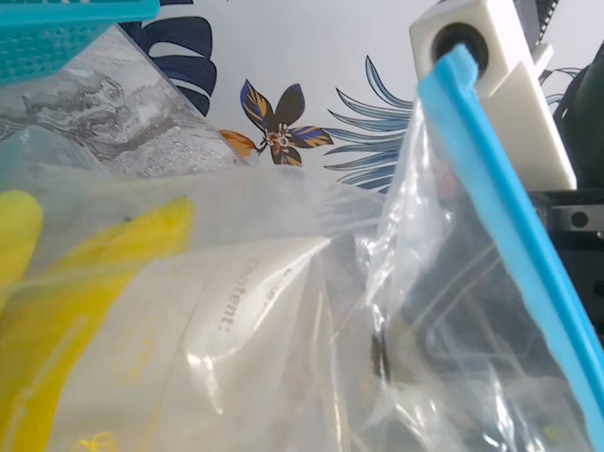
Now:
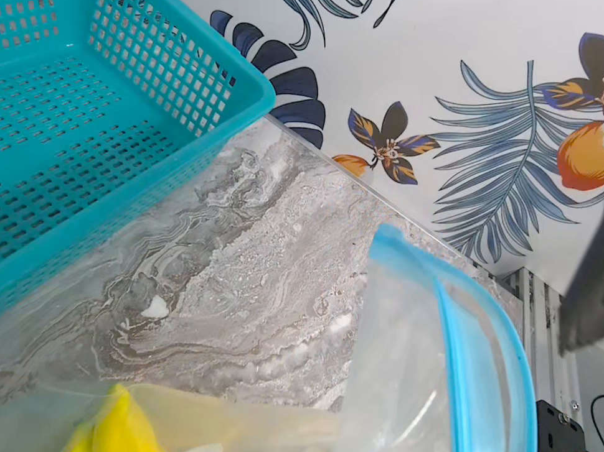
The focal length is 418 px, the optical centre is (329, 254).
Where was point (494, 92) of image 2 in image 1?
[393, 97]
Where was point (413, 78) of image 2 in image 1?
[316, 62]
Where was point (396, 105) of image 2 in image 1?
[295, 88]
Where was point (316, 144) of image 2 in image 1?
[200, 109]
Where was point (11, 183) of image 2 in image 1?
out of view
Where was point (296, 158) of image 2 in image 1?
[173, 110]
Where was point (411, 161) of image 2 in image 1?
[302, 153]
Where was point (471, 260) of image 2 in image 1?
hidden
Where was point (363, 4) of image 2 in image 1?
out of view
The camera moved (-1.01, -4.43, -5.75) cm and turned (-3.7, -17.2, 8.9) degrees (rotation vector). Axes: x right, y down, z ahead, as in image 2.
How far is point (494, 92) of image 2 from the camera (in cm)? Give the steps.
Match in image 1: (393, 97)
Lens distortion: small, but non-square pixels can throw off triangulation
Depth: about 51.0 cm
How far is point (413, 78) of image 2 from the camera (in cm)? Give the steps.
Match in image 1: (316, 62)
Lens distortion: small, but non-square pixels can throw off triangulation
Depth: about 53.2 cm
